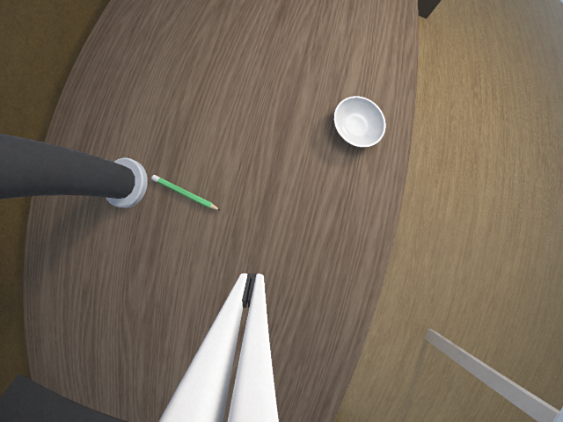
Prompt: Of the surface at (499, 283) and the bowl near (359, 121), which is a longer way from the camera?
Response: surface at (499, 283)

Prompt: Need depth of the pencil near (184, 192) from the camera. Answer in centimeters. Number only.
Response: 44

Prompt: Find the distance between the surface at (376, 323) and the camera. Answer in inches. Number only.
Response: 55

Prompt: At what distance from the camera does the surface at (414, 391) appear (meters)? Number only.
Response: 1.40

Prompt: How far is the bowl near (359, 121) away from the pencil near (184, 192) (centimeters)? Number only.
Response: 33

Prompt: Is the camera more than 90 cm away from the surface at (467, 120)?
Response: yes

